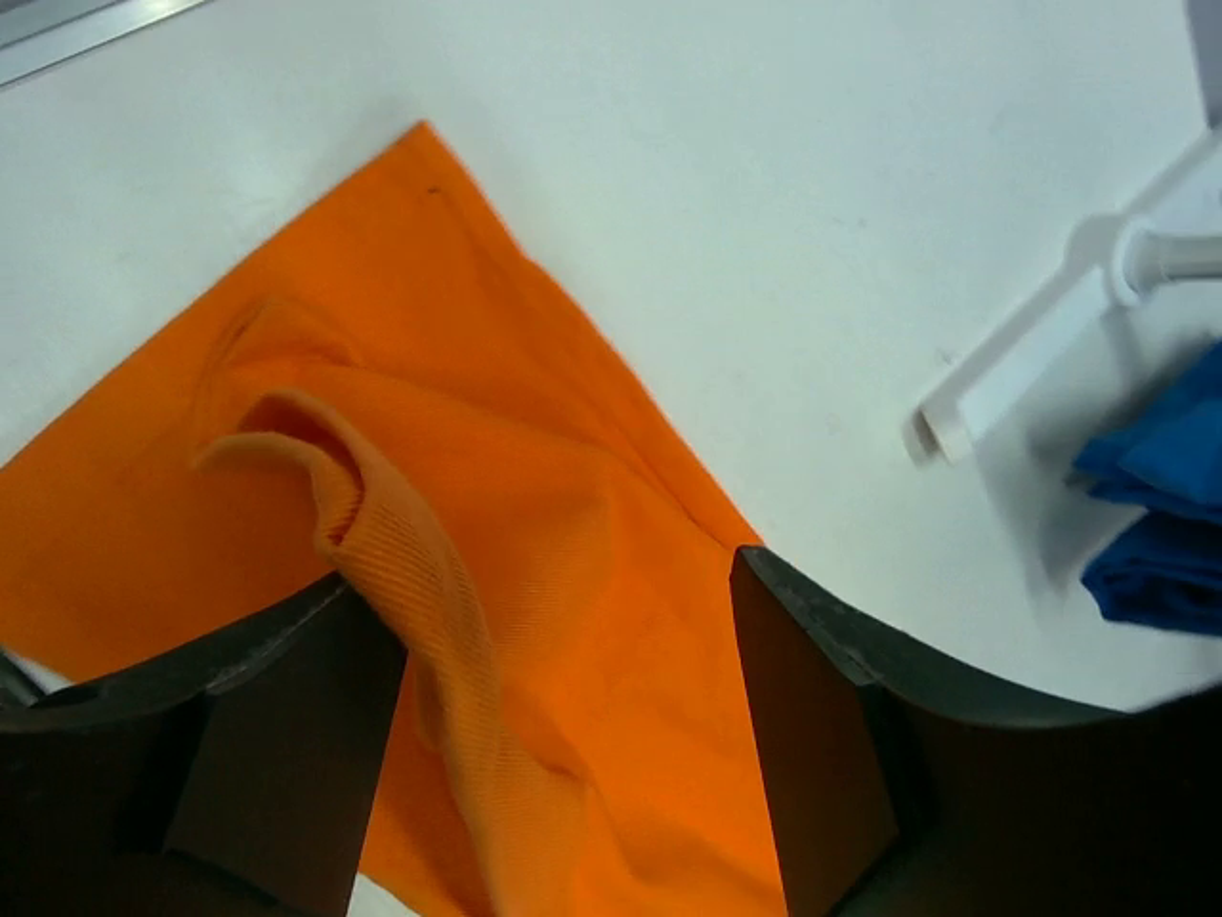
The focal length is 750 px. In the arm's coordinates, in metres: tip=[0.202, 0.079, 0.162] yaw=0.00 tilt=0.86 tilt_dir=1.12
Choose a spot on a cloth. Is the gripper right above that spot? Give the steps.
Cloth: at (503, 495)
Where the gripper would land: (427, 477)
Error right in the picture ≈ 0.027 m
Error up in the picture ≈ -0.009 m
Picture right, in the arm's axes = (cos(yaw), sin(yaw)) = (cos(0.00), sin(0.00)) = (1.000, 0.000)
Picture up, in the arm's axes = (-sin(yaw), cos(yaw)) = (0.000, 1.000)
Move = error right * picture right + error up * picture up = 0.027 * (1.000, 0.000) + (-0.009) * (0.000, 1.000) = (0.027, -0.009) m
Target = tip + move = (0.202, 0.079) + (0.027, -0.009) = (0.229, 0.070) m
Length of the move = sqrt(0.027^2 + (-0.009)^2) = 0.028 m
Lined up (within 0.02 m)? 0.028 >= 0.02, so no
